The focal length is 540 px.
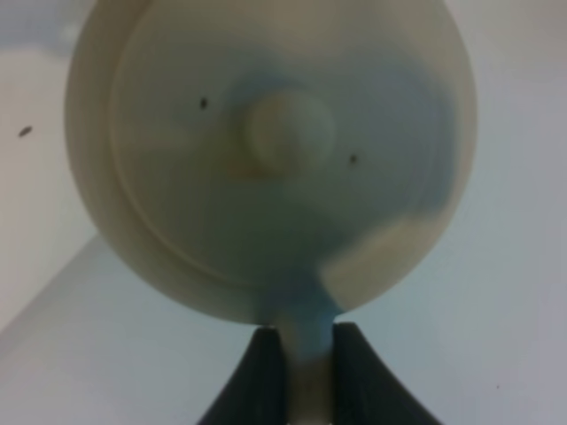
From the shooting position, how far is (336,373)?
0.103 m

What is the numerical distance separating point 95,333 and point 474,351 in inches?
13.40

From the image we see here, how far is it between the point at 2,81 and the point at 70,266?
303mm

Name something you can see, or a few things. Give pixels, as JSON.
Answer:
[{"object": "brown teapot", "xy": [275, 150]}]

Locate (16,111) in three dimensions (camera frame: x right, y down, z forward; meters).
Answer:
(-0.115, -0.044, 0.233)

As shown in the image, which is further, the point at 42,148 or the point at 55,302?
the point at 55,302

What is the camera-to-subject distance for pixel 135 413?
1.667 ft

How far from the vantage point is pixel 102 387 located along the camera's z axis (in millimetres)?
513

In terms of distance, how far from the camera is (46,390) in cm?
52.4

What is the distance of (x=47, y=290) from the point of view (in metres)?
0.502

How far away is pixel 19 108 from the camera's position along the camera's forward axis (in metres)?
0.233

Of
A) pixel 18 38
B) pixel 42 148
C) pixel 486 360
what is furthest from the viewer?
pixel 486 360

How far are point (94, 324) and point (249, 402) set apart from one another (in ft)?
1.529

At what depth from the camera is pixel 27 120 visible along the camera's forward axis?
0.244 metres

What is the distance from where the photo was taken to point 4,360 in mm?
532

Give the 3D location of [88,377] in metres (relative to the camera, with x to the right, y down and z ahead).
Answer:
(-0.187, 0.156, 0.516)

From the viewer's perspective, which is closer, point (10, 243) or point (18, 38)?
point (18, 38)
